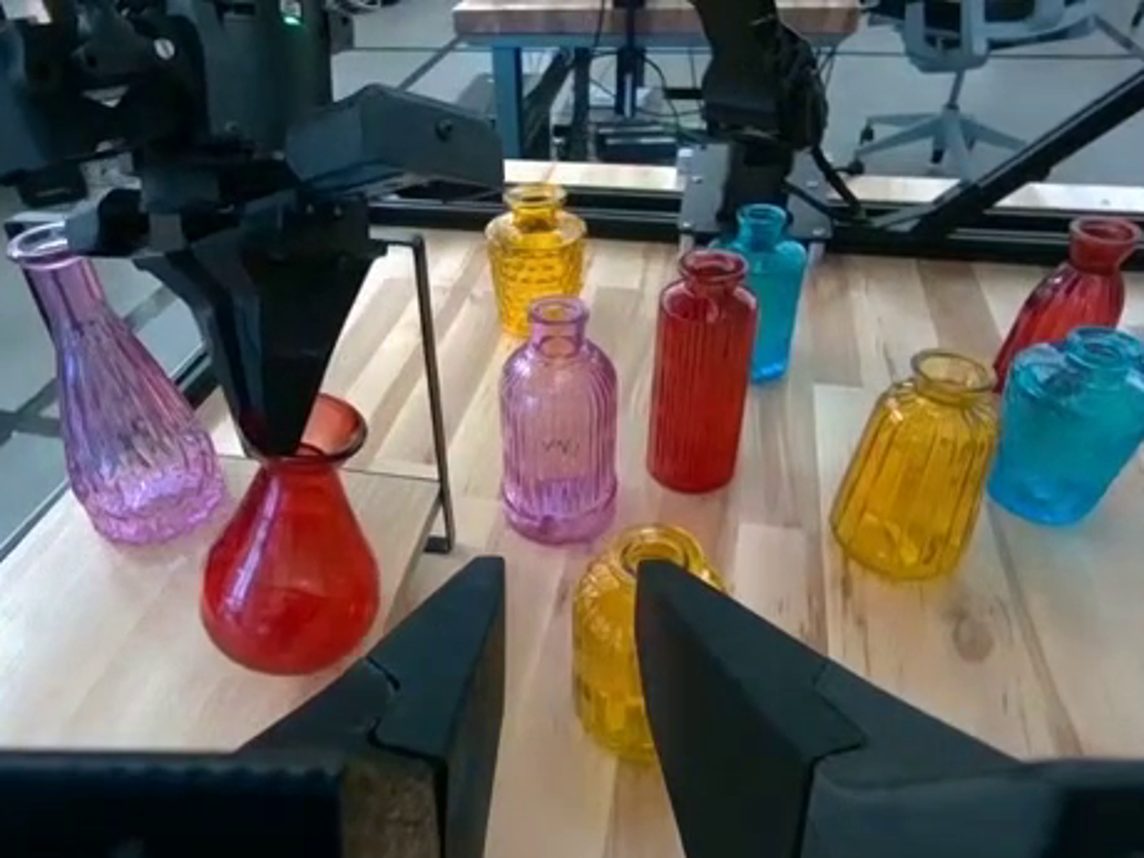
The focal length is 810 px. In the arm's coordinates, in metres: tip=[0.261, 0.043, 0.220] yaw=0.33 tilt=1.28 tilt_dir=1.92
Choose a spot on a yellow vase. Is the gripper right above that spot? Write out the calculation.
Yellow vase: pixel (908, 501)
Where the gripper would land: below the picture
Gap right in the picture ~ 0.168 m
Gap up in the picture ~ 0.219 m
Picture right, in the arm's axes = (cos(yaw), sin(yaw)) = (cos(0.33), sin(0.33)) = (0.946, 0.324)
Picture up, in the arm's axes = (-sin(yaw), cos(yaw)) = (-0.324, 0.946)
Move = gap right * picture right + gap up * picture up = 0.168 * (0.946, 0.324) + 0.219 * (-0.324, 0.946) = (0.088, 0.262) m
Goal = tip + move = (0.261, 0.043) + (0.088, 0.262) = (0.349, 0.305) m
Length of the move = sqrt(0.088**2 + 0.262**2) = 0.276 m
Lined up (within 0.02 m)? 0.276 >= 0.02, so no
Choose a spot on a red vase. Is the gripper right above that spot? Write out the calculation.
Red vase: pixel (289, 570)
Where the gripper would land: below the picture
Gap right in the picture ~ -0.099 m
Gap up in the picture ~ 0.132 m
Picture right, in the arm's axes = (cos(yaw), sin(yaw)) = (cos(0.33), sin(0.33)) = (0.946, 0.324)
Picture up, in the arm's axes = (-sin(yaw), cos(yaw)) = (-0.324, 0.946)
Move = gap right * picture right + gap up * picture up = -0.099 * (0.946, 0.324) + 0.132 * (-0.324, 0.946) = (-0.136, 0.093) m
Goal = tip + move = (0.261, 0.043) + (-0.136, 0.093) = (0.125, 0.136) m
Length of the move = sqrt((-0.136)**2 + 0.093**2) = 0.165 m
Lined up (within 0.02 m)? 0.165 >= 0.02, so no
